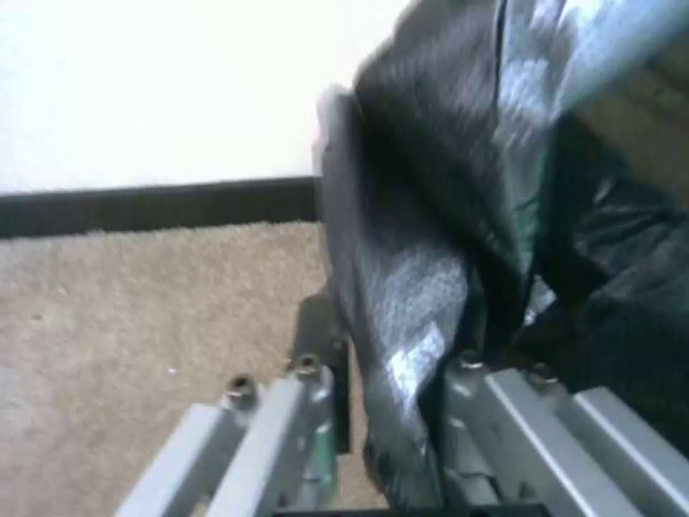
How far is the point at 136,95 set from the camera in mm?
394

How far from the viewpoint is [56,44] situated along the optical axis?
0.356 meters

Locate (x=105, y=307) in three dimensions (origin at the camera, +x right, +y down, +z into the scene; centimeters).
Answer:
(-29.3, 4.2, 41.9)

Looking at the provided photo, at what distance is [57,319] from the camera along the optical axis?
15.98 inches

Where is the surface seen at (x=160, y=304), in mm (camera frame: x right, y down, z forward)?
(-226, 39, 423)

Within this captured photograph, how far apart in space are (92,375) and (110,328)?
1.85 inches

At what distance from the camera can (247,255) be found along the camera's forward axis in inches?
18.23

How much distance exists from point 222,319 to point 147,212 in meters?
0.174

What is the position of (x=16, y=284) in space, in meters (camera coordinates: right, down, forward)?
(-0.414, 0.022, 0.431)

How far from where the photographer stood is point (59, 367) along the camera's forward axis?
0.375 m

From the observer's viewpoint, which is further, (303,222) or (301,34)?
(303,222)

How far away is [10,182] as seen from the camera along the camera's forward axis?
44.4cm

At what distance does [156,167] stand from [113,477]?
27.5 centimetres

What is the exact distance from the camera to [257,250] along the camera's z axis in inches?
18.43

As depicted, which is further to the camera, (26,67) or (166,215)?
(166,215)

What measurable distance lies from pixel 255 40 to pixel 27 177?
13.13 inches

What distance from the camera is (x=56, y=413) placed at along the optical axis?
34.8 cm

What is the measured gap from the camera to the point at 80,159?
43.3cm

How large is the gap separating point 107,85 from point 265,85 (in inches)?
6.90

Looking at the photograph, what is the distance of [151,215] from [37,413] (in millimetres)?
213
